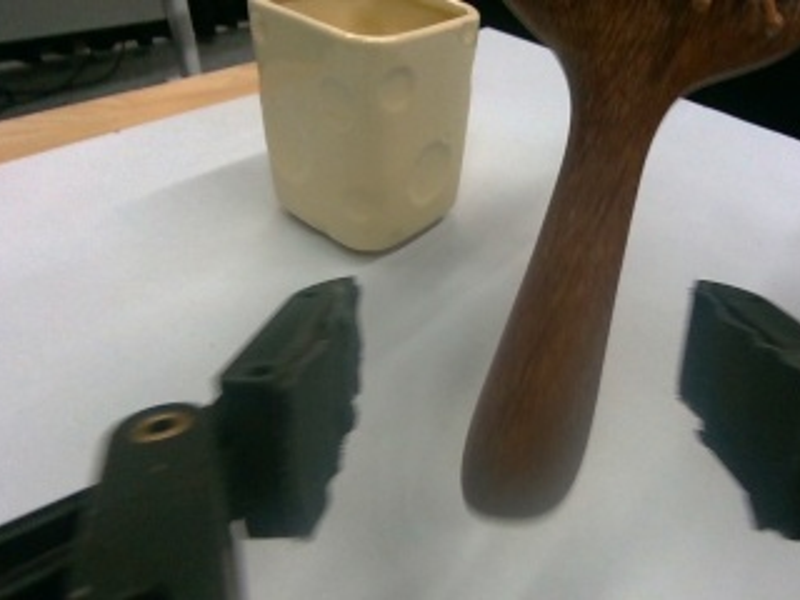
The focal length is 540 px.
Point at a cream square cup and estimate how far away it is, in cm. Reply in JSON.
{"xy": [366, 113], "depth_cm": 22.4}
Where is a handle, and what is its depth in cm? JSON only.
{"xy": [561, 311], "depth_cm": 12.1}
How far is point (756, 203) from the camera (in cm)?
37.8
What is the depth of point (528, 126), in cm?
42.2
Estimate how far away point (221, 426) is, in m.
0.070
